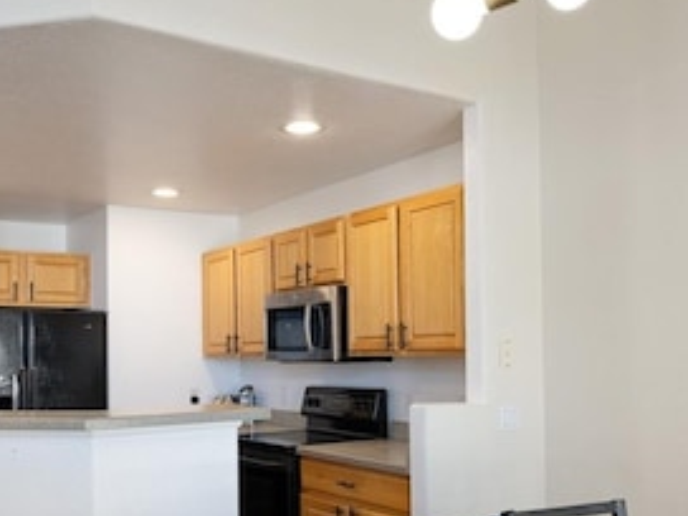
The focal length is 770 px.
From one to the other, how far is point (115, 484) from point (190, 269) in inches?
124

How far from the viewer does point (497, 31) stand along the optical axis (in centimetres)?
335

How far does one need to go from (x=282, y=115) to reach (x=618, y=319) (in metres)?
1.57

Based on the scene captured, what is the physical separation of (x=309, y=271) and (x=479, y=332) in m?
1.35

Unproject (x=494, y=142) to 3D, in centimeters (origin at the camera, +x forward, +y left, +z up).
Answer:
(327, -61, 45)

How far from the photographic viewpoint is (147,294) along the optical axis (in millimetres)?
5122

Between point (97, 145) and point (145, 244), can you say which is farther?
point (145, 244)

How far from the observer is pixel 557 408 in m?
3.22

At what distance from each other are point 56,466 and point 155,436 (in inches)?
12.2

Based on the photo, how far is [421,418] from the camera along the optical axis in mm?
2954

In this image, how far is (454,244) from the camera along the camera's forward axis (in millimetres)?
3365

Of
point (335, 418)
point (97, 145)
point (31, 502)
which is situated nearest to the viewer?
point (31, 502)

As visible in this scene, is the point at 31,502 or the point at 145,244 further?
the point at 145,244

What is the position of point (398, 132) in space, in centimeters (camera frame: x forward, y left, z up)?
(356, -24, 54)

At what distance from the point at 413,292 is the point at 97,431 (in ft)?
5.73

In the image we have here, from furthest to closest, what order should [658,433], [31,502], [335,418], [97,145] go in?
[335,418]
[97,145]
[658,433]
[31,502]

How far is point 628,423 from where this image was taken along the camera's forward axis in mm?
2955

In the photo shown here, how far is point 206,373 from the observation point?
210 inches

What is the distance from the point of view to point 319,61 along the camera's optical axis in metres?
2.76

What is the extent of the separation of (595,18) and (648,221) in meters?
0.87

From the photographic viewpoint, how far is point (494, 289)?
3.18m

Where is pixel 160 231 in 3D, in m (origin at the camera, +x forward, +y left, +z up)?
(5.23, 1.25, 0.16)

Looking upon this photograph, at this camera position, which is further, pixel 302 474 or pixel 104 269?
pixel 104 269
